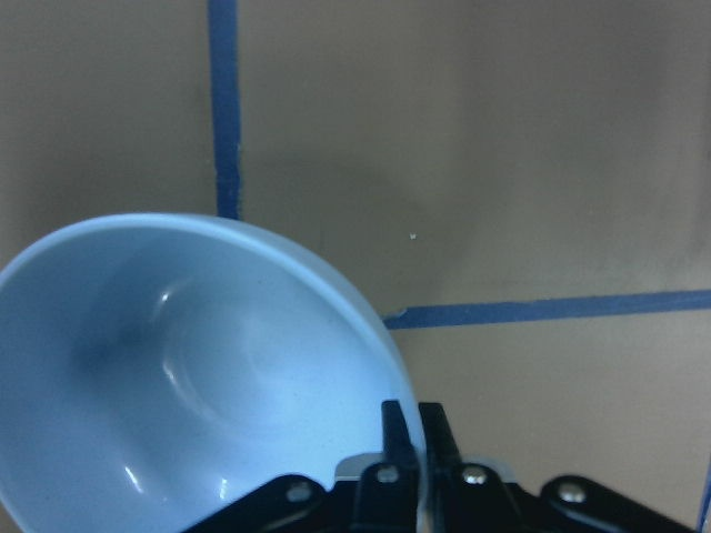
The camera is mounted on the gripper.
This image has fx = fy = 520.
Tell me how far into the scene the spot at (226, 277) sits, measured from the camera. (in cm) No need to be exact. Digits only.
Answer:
19
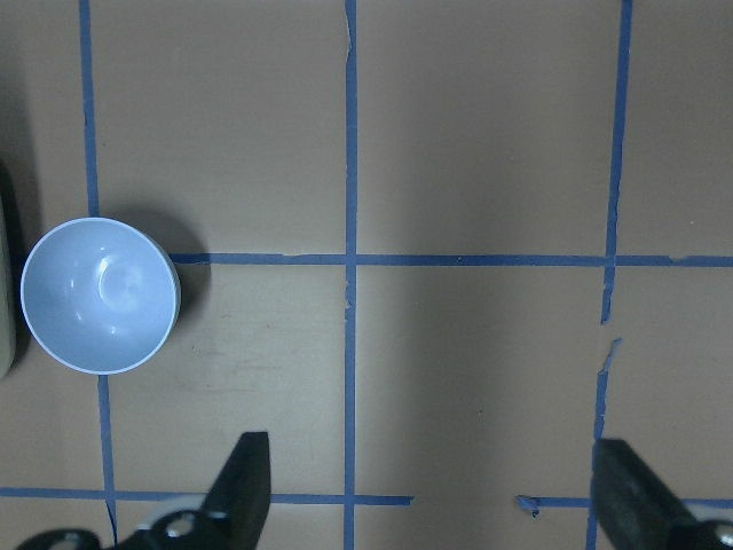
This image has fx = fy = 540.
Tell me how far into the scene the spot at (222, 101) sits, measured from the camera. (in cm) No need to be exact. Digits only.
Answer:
48
